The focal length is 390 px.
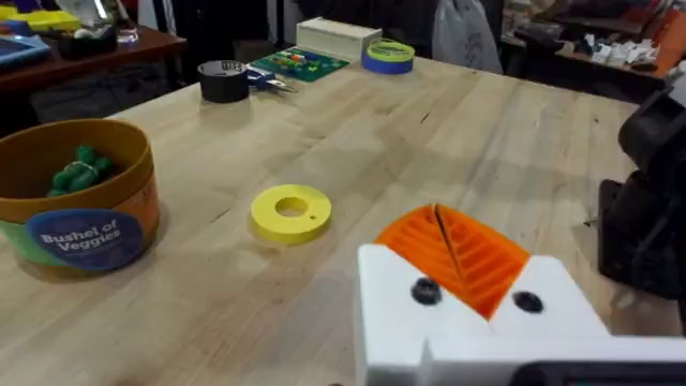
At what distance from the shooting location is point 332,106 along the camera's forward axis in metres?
0.703

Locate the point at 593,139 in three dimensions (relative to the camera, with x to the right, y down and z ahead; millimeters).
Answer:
(423, -95, 652)

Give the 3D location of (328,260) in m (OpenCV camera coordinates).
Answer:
(-0.012, 0.063, 0.392)

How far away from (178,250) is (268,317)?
12.6 cm

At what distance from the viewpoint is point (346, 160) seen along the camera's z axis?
0.552 metres

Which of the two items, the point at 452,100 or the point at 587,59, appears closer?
the point at 452,100

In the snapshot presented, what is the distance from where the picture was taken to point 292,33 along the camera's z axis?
94.28 inches

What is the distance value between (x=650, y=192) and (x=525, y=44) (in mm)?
1423

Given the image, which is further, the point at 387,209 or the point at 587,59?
the point at 587,59

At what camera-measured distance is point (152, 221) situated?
1.245ft

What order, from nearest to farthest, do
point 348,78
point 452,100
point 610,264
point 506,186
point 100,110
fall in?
point 610,264
point 506,186
point 452,100
point 348,78
point 100,110

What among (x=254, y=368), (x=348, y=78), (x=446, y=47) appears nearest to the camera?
(x=254, y=368)

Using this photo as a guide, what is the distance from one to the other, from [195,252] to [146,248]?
0.162ft

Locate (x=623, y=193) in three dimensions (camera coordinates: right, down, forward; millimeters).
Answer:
(308, -4, 425)

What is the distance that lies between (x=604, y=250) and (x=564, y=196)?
0.114 meters

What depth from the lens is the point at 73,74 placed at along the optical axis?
3.595 ft

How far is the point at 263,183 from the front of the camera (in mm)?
493

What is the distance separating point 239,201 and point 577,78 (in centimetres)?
176.5

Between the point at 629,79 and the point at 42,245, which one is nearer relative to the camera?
the point at 42,245

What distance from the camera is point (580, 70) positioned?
1683 millimetres

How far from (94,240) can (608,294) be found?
471 mm

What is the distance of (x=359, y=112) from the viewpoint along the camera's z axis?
0.687 metres

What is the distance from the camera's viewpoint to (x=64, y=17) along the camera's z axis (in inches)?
53.70
